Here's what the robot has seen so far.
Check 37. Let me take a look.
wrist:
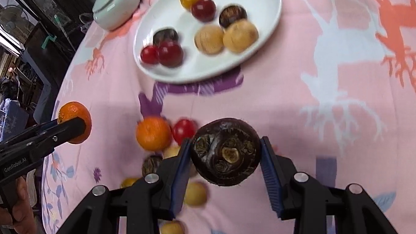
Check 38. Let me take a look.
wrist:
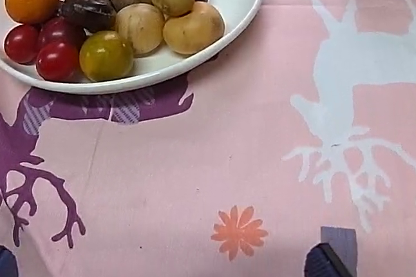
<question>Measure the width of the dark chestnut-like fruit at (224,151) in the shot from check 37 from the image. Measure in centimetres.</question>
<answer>roughly 4.2 cm</answer>
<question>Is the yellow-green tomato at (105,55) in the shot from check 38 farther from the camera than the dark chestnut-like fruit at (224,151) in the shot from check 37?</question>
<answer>yes</answer>
